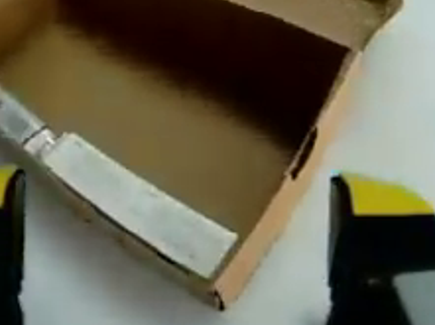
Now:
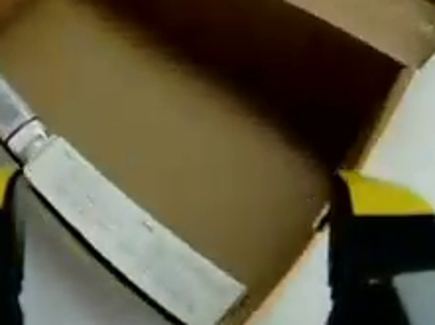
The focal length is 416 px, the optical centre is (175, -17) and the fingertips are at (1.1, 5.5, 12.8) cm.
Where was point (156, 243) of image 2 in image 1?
[160, 206]
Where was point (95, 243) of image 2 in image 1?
[106, 209]
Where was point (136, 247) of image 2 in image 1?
[143, 210]
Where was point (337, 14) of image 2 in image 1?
[293, 16]
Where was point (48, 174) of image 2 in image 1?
[63, 161]
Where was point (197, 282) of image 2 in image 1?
[198, 236]
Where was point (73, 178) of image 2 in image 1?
[85, 162]
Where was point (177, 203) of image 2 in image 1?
[175, 175]
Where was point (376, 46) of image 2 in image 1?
[326, 36]
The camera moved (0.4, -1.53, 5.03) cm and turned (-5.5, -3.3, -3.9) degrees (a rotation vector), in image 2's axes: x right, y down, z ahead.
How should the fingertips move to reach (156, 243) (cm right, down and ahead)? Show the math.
Same point in image 1: (160, 206)
Lens distortion: too large to triangulate
Depth ≈ 14.8 cm
Right of the camera ≈ -0.8 cm
Down from the camera ≈ 10.7 cm
Offset = (right, down, depth) − fingertips = (-0.8, 10.7, 14.8) − (1.1, 5.5, 12.8) = (-1.9, 5.2, 2.0) cm
Between the fingers? no
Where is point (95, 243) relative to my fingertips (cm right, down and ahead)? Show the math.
Same point in image 1: (106, 209)
Lens distortion: too large to triangulate
Depth ≈ 14.7 cm
Right of the camera ≈ -3.4 cm
Down from the camera ≈ 10.8 cm
Offset = (right, down, depth) − fingertips = (-3.4, 10.8, 14.7) − (1.1, 5.5, 12.8) = (-4.5, 5.3, 1.9) cm
Between the fingers? no
